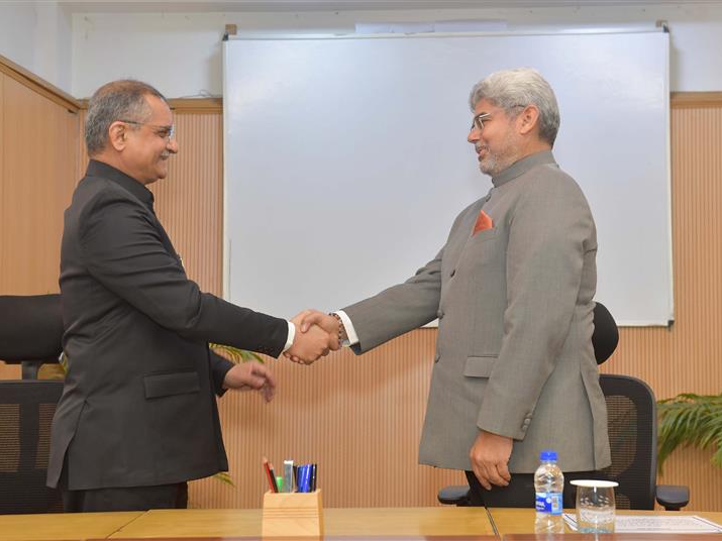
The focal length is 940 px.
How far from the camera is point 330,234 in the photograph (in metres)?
4.28

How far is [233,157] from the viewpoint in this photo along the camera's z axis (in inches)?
168

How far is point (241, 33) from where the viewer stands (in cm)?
442

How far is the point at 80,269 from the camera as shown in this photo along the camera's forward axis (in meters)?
2.39

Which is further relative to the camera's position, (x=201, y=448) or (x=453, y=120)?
(x=453, y=120)

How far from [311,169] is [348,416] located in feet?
3.76

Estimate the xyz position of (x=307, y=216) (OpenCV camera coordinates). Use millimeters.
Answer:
(-244, -246, 4280)

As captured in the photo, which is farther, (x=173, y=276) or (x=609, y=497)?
(x=173, y=276)

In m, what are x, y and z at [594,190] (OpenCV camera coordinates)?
(1.05, -0.36, 4.21)

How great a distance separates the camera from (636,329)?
4.22 m

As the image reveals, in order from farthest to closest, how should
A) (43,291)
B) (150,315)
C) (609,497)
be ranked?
(43,291) → (150,315) → (609,497)

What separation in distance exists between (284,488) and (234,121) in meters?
2.66

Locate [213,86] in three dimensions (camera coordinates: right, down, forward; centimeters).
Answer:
(-70, -87, 444)

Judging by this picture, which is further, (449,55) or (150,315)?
(449,55)

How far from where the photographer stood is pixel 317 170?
4.29 metres

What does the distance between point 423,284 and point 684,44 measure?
7.16 ft

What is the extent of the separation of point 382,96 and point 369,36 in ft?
0.91

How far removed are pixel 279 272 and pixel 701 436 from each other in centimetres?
197

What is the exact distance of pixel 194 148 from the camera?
14.4 feet

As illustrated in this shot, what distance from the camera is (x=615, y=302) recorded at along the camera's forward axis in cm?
419

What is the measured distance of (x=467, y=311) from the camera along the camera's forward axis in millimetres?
2379

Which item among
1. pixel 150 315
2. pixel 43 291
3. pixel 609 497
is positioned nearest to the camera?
pixel 609 497

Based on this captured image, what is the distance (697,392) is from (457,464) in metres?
2.29
